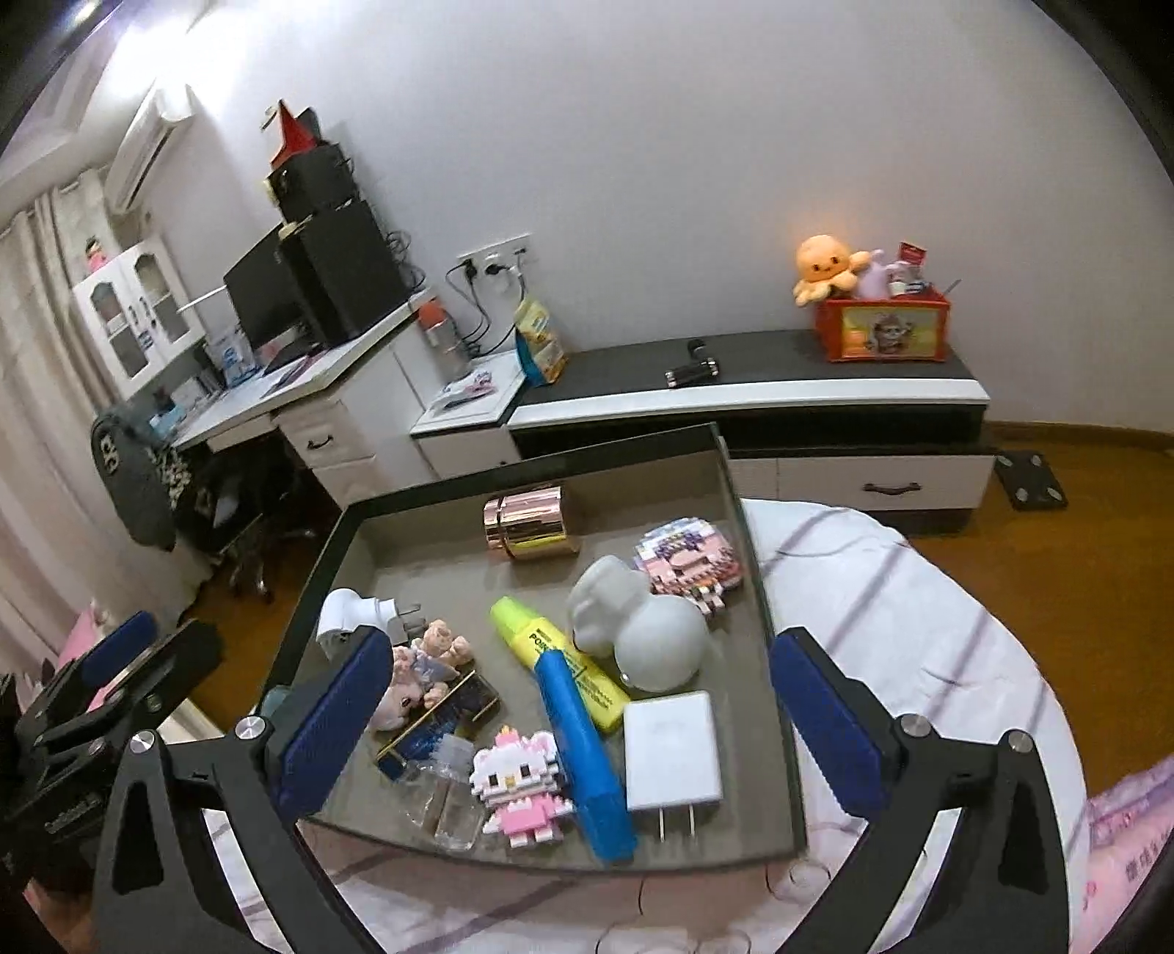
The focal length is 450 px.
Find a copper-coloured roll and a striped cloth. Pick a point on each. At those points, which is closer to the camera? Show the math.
Copper-coloured roll: pixel (523, 525), depth ≈ 27.3 cm
Striped cloth: pixel (890, 617), depth ≈ 18.9 cm
Compare the depths: 18.9 < 27.3
Answer: striped cloth
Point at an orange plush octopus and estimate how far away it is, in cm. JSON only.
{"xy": [825, 263], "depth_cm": 78.6}
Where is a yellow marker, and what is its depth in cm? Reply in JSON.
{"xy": [527, 634], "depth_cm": 23.7}
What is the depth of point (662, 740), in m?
0.168
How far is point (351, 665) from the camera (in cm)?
8.6
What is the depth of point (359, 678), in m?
0.088
